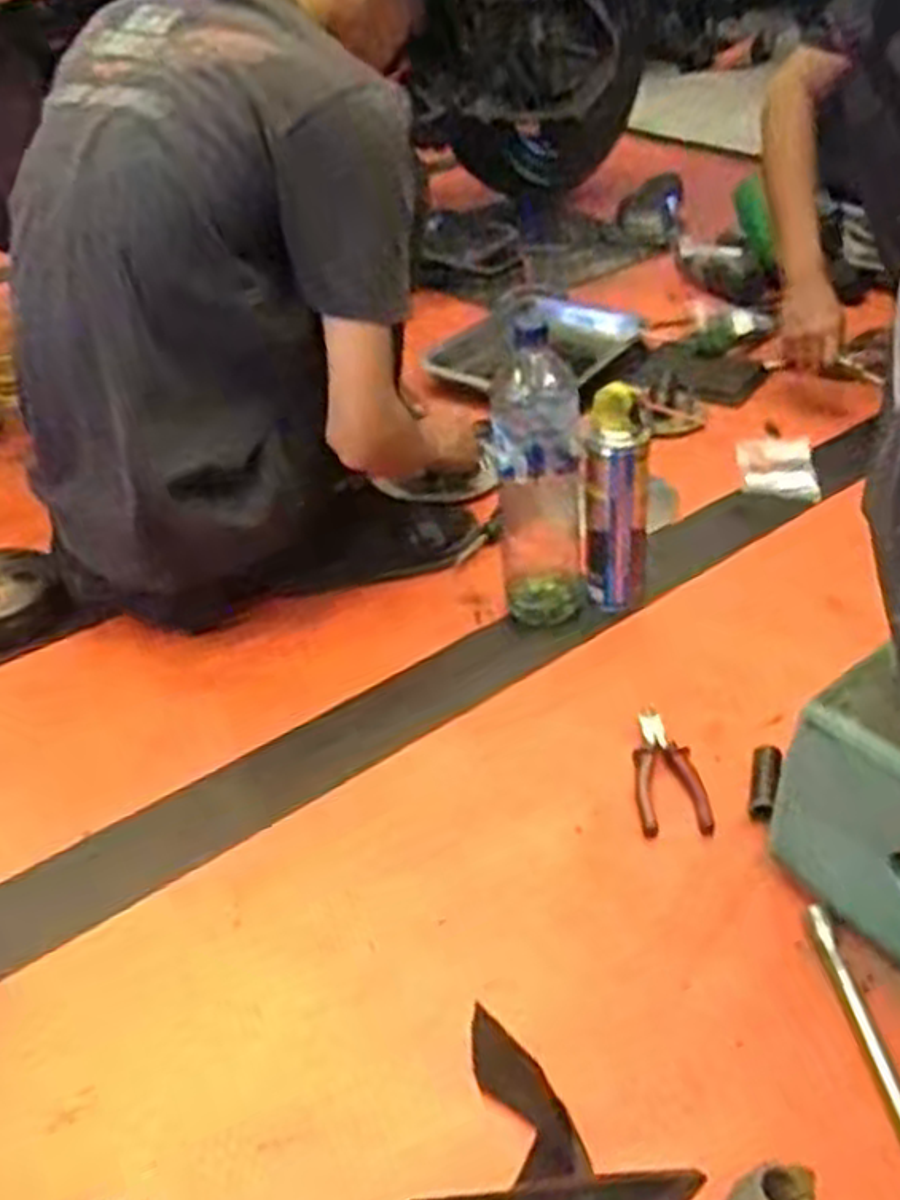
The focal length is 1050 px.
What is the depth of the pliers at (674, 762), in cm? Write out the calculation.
Opposite edges: (639, 713), (710, 837)
True size across the line of sight ≈ 13.0 cm
Size in pixels = √((710 - 639)² + (837 - 713)²) = 143 px
Distance from the camera = focal length · true size / size in pixels = 1050 · 13.0 / 143 = 95.5 cm
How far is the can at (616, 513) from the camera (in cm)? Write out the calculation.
Opposite edges: (616, 382), (616, 614)
True size across the line of sight ≈ 24.5 cm
Size in pixels = 614 - 382 = 232 px
Distance from the camera = focal length · true size / size in pixels = 1050 · 24.5 / 232 = 110.9 cm
